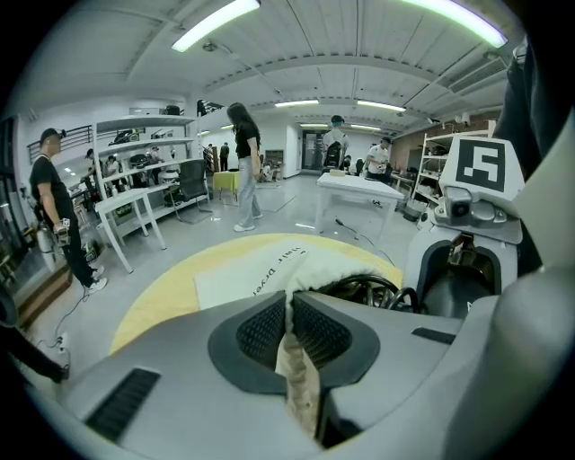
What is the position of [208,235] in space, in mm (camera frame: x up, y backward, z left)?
(-129, -1750, 1111)

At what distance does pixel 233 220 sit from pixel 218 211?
59.1 cm

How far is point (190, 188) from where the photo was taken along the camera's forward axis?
1.89 meters

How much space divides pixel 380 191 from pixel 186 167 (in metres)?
2.42

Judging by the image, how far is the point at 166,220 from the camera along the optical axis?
2.09m

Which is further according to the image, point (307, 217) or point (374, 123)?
point (374, 123)

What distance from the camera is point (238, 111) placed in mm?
1296

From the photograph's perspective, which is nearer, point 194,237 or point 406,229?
point 194,237

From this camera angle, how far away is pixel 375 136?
5000mm

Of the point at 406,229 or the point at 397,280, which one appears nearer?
the point at 397,280

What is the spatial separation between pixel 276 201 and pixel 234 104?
6.994ft

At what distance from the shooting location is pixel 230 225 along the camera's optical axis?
2.07m

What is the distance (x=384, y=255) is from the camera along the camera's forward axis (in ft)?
4.95

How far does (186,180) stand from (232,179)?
1.08 metres

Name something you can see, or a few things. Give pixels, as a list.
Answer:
- cord [368, 292]

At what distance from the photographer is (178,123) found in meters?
1.96

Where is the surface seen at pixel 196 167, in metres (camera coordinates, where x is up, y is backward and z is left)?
(0.965, -1.864, 1.492)

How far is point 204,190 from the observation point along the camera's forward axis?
2146 mm
